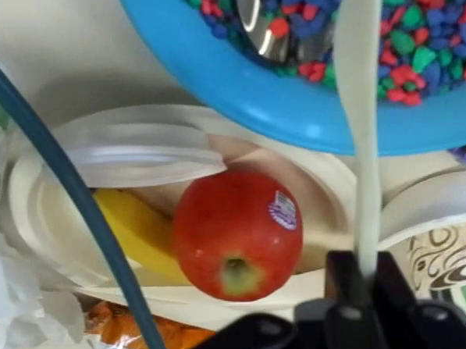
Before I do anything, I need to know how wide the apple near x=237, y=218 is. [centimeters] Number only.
7.1
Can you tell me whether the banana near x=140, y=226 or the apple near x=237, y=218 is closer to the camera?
apple
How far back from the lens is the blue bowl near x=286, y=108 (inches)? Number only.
8.8
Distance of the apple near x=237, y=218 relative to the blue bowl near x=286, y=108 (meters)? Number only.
0.087
